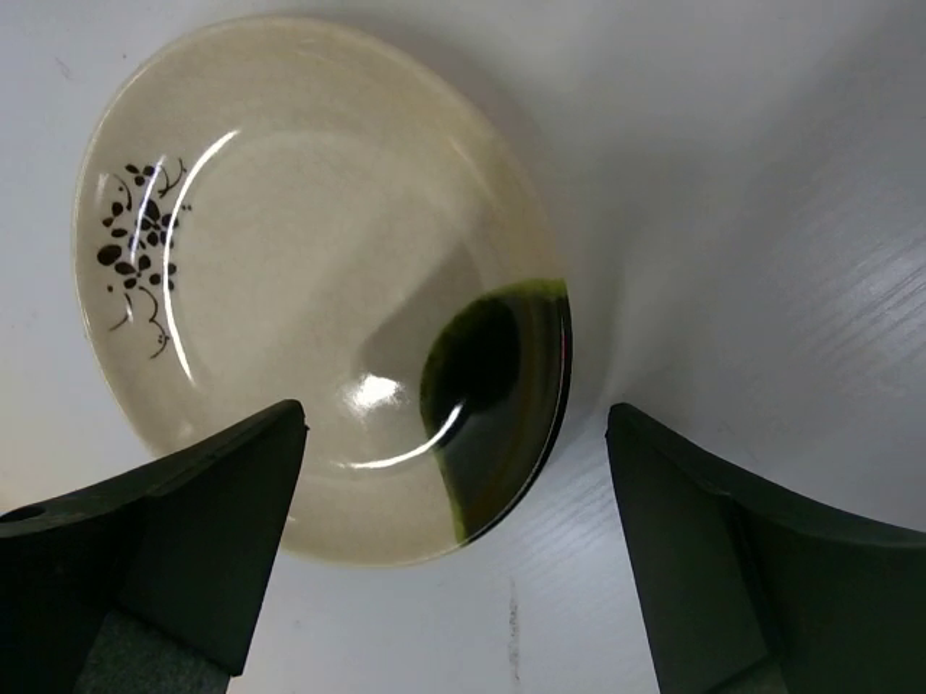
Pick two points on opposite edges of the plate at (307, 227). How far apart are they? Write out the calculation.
True span ≈ 15.7 cm
Edge pixels: (98, 125), (550, 445)
Span in the image = √((550 - 98)² + (445 - 125)²) = 554 px
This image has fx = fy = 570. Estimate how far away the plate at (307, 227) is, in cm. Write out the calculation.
Depth = focal length · true span / span in the image = 570 · 15.7 / 554 = 16.2 cm
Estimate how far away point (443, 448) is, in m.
0.17
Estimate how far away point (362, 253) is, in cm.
15.6
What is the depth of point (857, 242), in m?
0.12
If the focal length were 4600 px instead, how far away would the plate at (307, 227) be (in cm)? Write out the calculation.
Depth = focal length · true span / span in the image = 4600 · 15.7 / 554 = 130.4 cm
